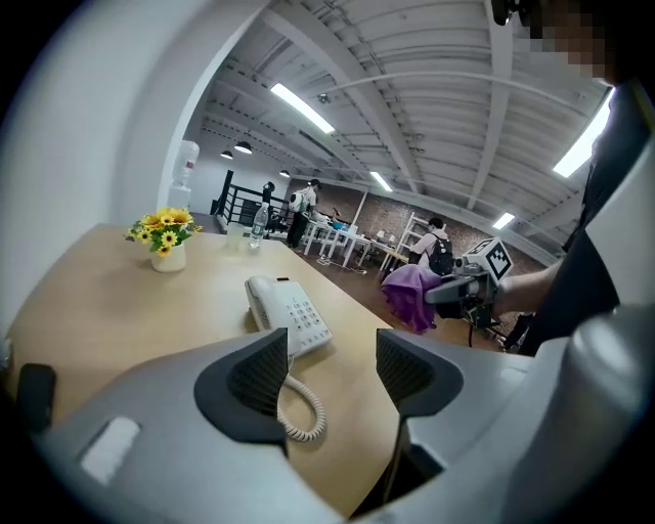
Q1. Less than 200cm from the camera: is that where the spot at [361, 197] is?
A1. no

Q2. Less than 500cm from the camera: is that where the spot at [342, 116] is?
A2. yes

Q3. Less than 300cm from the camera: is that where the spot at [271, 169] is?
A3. no

